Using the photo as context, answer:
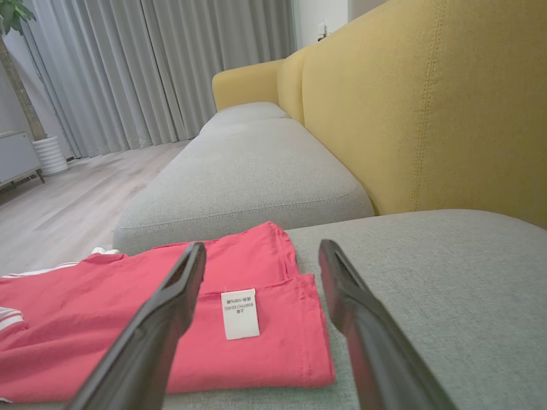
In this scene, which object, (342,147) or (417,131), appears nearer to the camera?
(417,131)

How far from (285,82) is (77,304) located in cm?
192.8

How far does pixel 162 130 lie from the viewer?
3.481 meters

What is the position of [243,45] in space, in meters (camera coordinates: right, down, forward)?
(-0.335, -1.752, 3.212)

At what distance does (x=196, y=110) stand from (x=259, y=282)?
3.511m

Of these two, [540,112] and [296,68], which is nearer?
[540,112]

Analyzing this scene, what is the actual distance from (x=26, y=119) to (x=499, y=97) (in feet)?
12.425

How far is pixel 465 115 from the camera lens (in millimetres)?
434

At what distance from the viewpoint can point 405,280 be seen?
0.253 m

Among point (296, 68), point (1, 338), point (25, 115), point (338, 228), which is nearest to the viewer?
point (1, 338)

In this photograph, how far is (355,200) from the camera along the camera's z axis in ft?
1.876

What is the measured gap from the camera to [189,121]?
346.4cm

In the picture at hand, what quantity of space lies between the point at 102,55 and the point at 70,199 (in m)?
2.044

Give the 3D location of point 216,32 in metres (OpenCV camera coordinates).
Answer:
(-0.618, -1.865, 3.142)

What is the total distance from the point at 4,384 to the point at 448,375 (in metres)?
0.295

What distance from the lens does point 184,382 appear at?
16.3 cm

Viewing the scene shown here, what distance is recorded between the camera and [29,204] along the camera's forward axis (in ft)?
6.510

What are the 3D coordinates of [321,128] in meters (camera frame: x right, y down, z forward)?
(0.177, -0.282, 1.078)

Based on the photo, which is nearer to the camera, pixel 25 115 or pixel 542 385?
pixel 542 385

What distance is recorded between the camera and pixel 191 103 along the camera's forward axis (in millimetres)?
3392

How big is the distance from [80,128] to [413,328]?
163.30 inches

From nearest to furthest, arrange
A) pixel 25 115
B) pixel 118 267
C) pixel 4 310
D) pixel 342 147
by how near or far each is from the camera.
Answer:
pixel 4 310, pixel 118 267, pixel 342 147, pixel 25 115

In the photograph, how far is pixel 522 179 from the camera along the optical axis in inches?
18.72
